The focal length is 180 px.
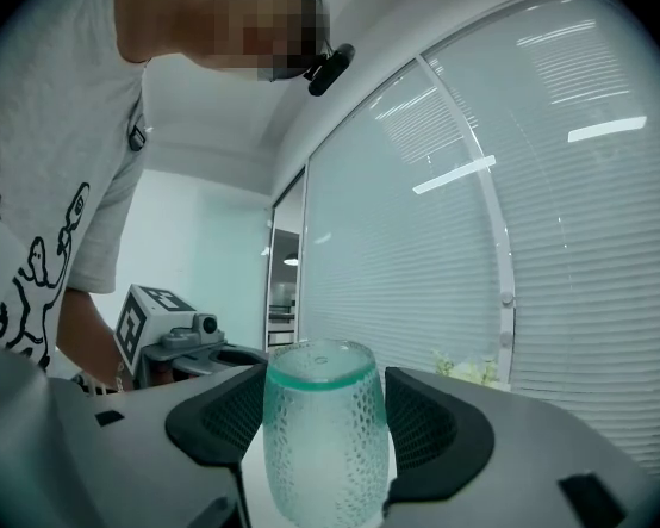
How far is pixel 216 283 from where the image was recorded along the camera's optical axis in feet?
5.767

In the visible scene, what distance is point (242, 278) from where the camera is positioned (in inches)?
75.64

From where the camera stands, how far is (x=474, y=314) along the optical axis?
1.341ft

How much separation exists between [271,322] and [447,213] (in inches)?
79.91

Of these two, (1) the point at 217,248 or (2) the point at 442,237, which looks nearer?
(2) the point at 442,237

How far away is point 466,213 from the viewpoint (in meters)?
0.469

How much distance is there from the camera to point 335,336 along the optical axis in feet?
2.862

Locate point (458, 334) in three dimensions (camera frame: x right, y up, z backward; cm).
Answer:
(36.9, -19.4, -43.4)

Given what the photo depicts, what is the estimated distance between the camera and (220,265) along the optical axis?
1821 mm

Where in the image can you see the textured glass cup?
(325, 443)

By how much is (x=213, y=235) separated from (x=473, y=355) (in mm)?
2318

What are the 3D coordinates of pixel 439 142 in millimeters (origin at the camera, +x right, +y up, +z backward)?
(403, 455, -553)

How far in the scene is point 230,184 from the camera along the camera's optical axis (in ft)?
6.701

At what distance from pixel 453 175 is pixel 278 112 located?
2511mm

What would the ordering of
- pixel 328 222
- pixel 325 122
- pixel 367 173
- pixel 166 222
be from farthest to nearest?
pixel 166 222
pixel 325 122
pixel 328 222
pixel 367 173

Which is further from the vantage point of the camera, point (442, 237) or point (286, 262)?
point (286, 262)

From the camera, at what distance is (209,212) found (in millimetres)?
1844

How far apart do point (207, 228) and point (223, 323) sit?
42.95 inches
